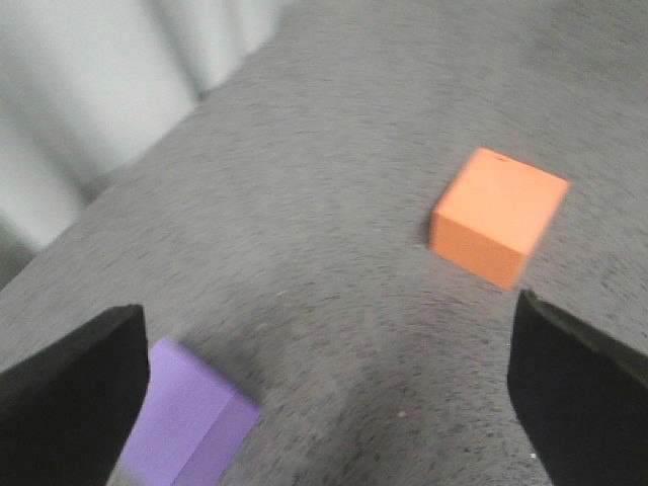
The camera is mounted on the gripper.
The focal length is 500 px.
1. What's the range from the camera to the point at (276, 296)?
37.1 centimetres
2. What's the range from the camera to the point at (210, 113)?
48.2 centimetres
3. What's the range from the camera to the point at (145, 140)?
46.8 centimetres
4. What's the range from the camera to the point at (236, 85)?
49.7 centimetres
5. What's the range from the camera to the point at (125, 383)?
8.7 centimetres
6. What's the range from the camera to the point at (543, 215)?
30.5 centimetres
